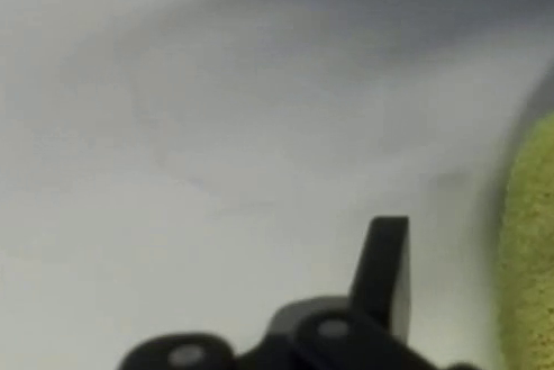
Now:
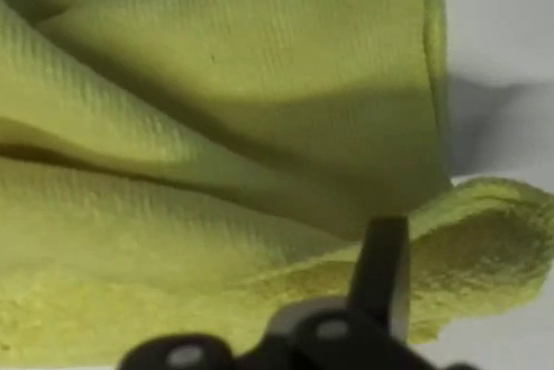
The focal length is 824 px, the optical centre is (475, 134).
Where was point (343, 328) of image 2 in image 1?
on the gripper
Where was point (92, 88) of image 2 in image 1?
out of view
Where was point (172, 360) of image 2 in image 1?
on the gripper
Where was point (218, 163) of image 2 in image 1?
out of view
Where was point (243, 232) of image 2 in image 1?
out of view
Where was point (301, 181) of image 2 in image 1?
out of view
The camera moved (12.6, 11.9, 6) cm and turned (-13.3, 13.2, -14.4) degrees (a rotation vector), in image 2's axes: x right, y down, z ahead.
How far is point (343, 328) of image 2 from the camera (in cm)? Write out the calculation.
In image 1: it moves with the camera, so can't triangulate
Estimated depth ~ 11.5 cm
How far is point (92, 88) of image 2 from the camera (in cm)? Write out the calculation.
In image 1: out of view, so can't triangulate
Estimated depth ~ 18.3 cm
